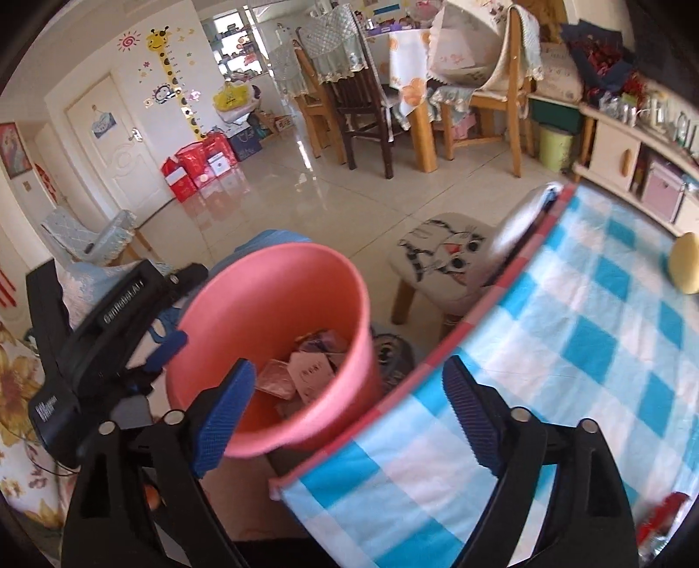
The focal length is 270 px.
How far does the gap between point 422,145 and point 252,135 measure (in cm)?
215.2

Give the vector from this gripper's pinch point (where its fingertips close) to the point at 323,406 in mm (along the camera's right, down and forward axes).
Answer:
(-20, 41, 38)

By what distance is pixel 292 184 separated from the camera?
5.492ft

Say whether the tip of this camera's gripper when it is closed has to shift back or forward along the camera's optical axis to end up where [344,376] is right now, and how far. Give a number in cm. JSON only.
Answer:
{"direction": "forward", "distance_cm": 4.7}

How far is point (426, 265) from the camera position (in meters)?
0.542

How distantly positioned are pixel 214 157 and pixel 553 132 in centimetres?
283.2

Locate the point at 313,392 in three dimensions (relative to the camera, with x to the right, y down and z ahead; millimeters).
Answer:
(-47, 128, 315)

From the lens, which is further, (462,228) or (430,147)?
(430,147)

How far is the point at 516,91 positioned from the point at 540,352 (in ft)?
4.037

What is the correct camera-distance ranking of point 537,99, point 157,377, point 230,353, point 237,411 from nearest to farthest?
1. point 237,411
2. point 157,377
3. point 230,353
4. point 537,99

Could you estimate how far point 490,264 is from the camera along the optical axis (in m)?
0.292

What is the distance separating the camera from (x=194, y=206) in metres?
2.100

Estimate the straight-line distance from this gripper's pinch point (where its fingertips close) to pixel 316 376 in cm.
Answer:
21.7

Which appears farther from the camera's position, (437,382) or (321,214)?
(321,214)

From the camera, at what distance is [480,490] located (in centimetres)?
13.7

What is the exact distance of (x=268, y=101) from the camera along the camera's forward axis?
265.4cm

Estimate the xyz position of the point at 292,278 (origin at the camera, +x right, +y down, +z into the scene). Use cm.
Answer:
(-7.0, -1.2, 31.7)

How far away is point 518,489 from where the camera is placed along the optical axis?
4.0cm

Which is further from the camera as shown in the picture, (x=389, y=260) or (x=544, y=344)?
(x=389, y=260)

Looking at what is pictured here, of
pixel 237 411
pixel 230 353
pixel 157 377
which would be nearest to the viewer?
pixel 237 411

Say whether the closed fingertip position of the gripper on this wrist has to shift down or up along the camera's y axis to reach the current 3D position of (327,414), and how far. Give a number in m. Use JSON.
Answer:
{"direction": "down", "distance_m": 0.056}

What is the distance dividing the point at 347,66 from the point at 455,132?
34.03 inches

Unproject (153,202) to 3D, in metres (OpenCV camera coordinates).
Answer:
(-2.283, -1.004, 2.360)

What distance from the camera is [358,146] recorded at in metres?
1.786

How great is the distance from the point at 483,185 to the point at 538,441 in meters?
1.340

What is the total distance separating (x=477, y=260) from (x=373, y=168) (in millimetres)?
1352

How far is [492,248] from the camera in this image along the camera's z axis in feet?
0.938
